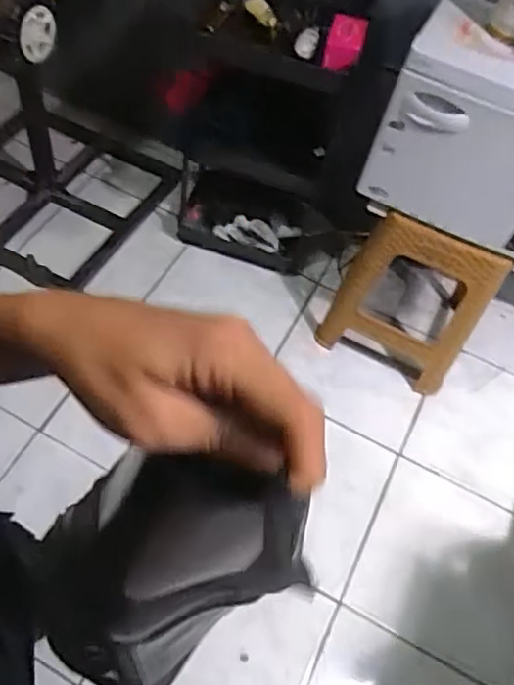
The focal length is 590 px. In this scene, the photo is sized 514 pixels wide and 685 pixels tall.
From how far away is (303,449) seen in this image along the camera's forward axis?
0.21 meters

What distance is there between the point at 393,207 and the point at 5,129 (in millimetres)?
1366

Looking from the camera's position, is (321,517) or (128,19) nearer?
(321,517)

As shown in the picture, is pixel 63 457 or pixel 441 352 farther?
pixel 441 352

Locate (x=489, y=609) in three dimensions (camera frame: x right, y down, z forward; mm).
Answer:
(503, 582, 1299)

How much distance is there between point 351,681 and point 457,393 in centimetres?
77.4

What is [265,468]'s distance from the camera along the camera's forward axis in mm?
224

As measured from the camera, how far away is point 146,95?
5.835 ft

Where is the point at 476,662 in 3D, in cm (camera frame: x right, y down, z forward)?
(45.3, 66.8, 123.5)

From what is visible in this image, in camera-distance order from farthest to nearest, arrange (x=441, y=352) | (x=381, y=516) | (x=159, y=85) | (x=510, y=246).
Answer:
(x=159, y=85), (x=441, y=352), (x=381, y=516), (x=510, y=246)

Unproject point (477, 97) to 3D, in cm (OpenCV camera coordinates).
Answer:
(37.8, -42.2, 105.0)

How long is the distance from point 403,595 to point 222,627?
0.40 meters

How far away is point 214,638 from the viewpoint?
47.12 inches

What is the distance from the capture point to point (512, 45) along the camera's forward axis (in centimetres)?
112.5

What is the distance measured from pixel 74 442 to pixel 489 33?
3.957 ft

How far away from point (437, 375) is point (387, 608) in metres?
0.59

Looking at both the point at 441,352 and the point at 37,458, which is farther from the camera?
the point at 441,352

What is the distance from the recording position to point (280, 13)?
137.3 cm

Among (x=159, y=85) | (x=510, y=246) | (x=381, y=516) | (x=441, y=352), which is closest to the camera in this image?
(x=510, y=246)

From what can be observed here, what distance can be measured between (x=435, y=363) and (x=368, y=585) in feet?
1.91

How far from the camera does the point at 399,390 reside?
1580 mm

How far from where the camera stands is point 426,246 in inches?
51.10

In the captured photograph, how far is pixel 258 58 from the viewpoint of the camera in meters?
1.27
